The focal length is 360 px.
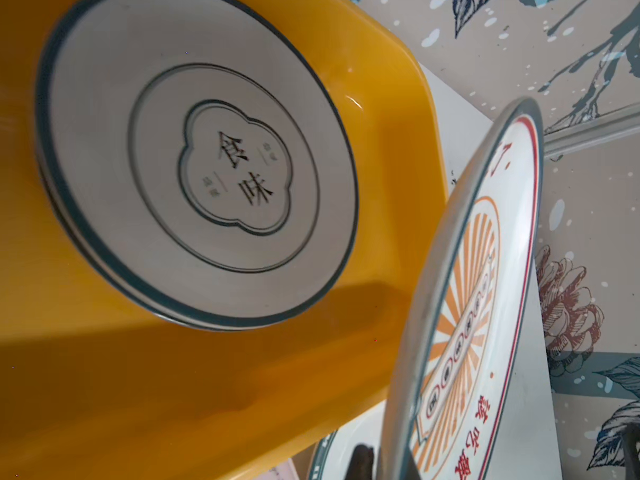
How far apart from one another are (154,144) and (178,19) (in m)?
0.066

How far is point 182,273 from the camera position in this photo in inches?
7.24

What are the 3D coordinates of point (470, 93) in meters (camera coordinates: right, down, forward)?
(0.253, -0.227, 0.569)

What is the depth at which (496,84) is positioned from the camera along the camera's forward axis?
55.3 centimetres

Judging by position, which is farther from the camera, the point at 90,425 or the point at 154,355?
the point at 154,355

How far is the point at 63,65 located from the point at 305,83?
0.137 metres

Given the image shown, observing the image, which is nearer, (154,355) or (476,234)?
(476,234)

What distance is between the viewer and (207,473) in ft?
0.489

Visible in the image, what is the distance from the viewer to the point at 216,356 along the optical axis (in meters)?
0.224

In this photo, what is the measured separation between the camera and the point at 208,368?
0.722 ft

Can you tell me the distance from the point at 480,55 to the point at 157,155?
0.473 metres

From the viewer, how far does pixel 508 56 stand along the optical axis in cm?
48.9

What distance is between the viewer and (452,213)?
0.291ft

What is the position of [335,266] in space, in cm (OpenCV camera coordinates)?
(1.3, 1.8, 24.7)

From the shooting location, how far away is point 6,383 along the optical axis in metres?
0.168

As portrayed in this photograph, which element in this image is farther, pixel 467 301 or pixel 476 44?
pixel 476 44

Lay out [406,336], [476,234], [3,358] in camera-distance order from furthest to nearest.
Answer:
[3,358]
[476,234]
[406,336]

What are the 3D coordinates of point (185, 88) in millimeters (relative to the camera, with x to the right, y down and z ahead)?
(-69, -75, 209)

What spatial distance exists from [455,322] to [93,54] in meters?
0.188

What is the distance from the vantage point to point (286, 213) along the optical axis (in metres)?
0.240

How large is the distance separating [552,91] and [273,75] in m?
0.560

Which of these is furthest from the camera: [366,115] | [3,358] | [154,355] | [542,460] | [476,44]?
[542,460]

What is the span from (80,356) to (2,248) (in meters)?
0.053
